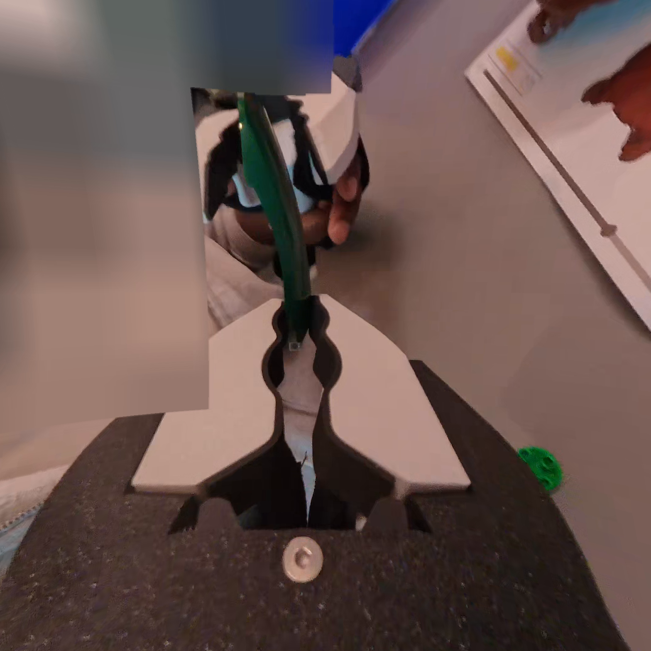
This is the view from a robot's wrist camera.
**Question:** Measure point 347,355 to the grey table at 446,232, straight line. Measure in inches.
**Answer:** 5.5 inches.

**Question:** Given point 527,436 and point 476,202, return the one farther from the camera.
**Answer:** Point 476,202.

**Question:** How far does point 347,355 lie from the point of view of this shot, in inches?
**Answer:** 3.8 inches.

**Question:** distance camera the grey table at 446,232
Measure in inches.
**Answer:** 8.0 inches.

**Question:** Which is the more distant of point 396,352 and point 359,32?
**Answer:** Point 359,32.

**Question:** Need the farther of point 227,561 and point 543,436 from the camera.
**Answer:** Point 543,436.

